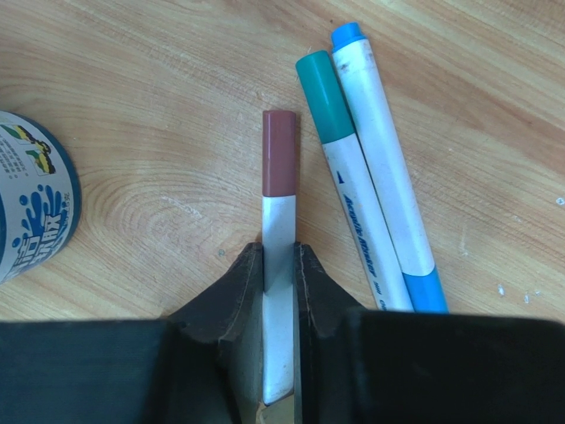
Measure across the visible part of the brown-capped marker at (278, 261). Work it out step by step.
True span ≈ 11.2 cm
Opposite edges: (278, 400), (279, 110)
Span in the image = √((279 - 278)² + (400 - 110)²) = 290 px
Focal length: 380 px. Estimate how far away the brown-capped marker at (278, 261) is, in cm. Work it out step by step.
Depth = focal length × true span / span in the image = 380 × 11.2 / 290 = 14.7 cm
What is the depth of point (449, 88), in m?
0.136
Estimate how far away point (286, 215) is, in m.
0.140
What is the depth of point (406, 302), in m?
0.145
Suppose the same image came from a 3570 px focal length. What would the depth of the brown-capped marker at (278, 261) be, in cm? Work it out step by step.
Depth = focal length × true span / span in the image = 3570 × 11.2 / 290 = 137.9 cm
